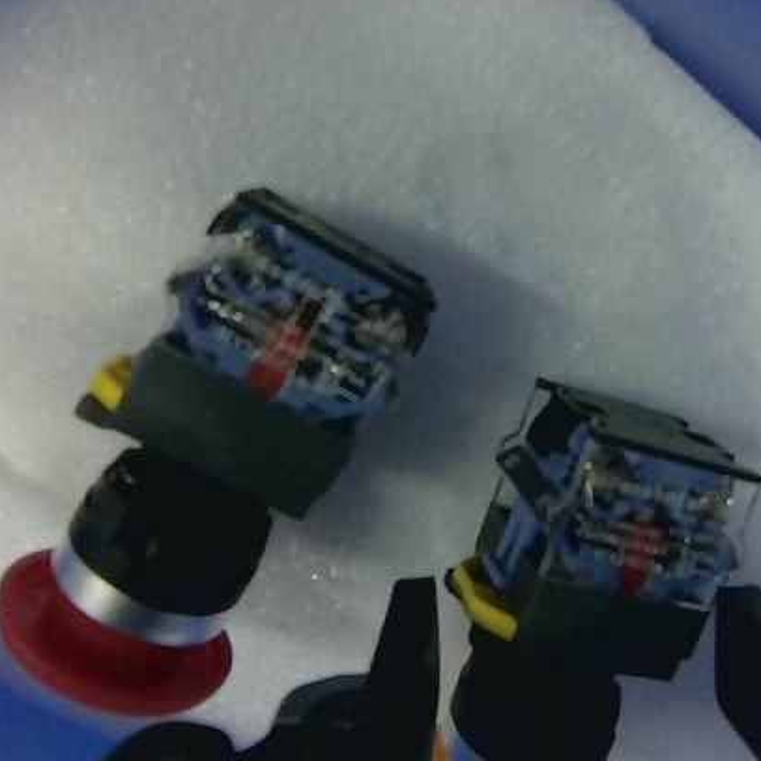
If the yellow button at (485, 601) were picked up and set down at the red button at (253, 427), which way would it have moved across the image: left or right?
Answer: Left
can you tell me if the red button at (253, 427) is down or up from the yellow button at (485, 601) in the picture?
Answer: Up
